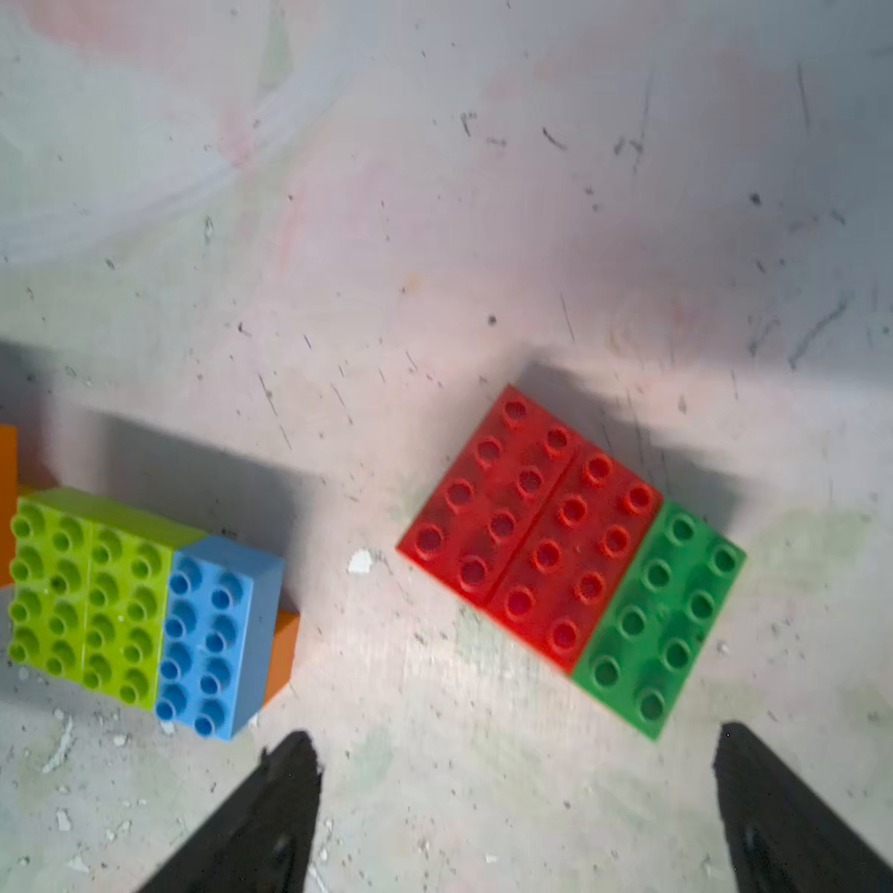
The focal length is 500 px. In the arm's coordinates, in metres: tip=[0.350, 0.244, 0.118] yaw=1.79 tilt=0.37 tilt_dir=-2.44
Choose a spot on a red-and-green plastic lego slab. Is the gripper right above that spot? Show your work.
Red-and-green plastic lego slab: at (572, 557)
Going straight down, the gripper lands at: (542, 608)
Gap right in the image: about 0.009 m
Gap up in the image: about 0.012 m
Image right, in the arm's axes = (cos(yaw), sin(yaw)) = (cos(1.79), sin(1.79)) = (-0.217, 0.976)
Image up, in the arm's axes = (-sin(yaw), cos(yaw)) = (-0.976, -0.217)
Move = gap right * image right + gap up * image up = 0.009 * (-0.217, 0.976) + 0.012 * (-0.976, -0.217) = (-0.014, 0.006) m
Goal = tip + move = (0.350, 0.244) + (-0.014, 0.006) = (0.336, 0.250) m
Distance to move = sqrt((-0.014)^2 + 0.006^2) = 0.015 m
Lined up (within 0.02 m)? 0.015 < 0.02, so yes
